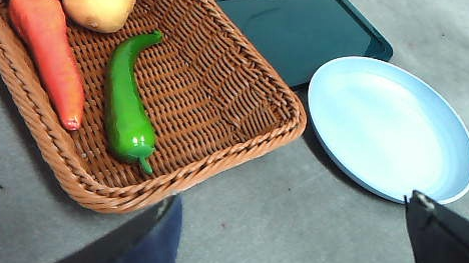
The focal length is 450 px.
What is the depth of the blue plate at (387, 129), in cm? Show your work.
Actual size: about 19.6 cm
Edges: (323, 65), (457, 198)
Size in the image = sqrt((457 - 323)^2 + (198 - 65)^2) = 189 px
Depth = focal length * actual size / size in the image = 450 * 19.6 / 189 = 46.7 cm
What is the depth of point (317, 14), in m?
0.618
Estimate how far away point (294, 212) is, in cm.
39.7
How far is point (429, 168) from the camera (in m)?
0.501
